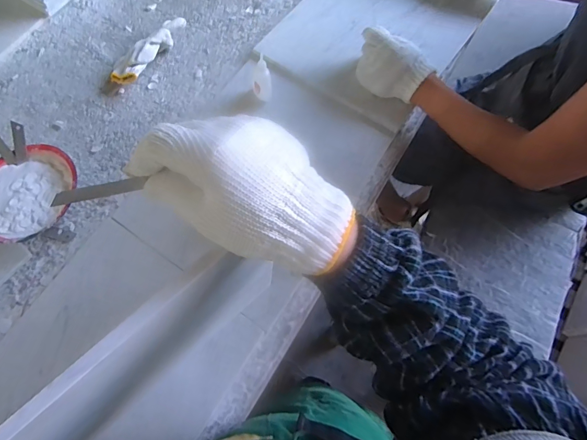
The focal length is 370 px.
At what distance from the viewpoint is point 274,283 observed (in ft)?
1.804

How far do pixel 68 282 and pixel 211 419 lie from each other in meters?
0.286

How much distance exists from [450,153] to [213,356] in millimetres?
549

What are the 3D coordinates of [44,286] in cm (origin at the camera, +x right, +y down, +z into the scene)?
(-38.1, 10.2, 52.5)

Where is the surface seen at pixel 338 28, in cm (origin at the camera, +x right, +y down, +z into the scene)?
(7.9, -36.3, 70.3)

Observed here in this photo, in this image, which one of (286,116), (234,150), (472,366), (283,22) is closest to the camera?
(234,150)

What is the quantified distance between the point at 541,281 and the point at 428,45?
463mm

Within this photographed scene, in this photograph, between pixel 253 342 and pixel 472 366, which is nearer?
pixel 472 366

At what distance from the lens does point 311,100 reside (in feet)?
2.156

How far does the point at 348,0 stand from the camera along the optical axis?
28.54 inches

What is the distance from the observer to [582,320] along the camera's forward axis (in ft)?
3.998

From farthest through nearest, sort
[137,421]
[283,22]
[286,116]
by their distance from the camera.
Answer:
[283,22], [286,116], [137,421]

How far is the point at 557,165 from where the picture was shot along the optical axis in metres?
0.488

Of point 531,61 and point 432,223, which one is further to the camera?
point 432,223

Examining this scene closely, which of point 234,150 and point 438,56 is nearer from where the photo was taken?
point 234,150

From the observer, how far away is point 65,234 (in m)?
0.561

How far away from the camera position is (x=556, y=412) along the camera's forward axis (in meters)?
0.256

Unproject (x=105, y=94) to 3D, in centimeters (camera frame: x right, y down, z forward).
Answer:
(-36.3, -24.2, 65.3)

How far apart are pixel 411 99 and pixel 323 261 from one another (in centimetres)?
48.5

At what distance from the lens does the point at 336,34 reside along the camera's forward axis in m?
0.699

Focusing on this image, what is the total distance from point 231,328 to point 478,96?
62.5 cm

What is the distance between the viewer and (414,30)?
701 mm

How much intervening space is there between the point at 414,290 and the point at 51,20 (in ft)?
2.871
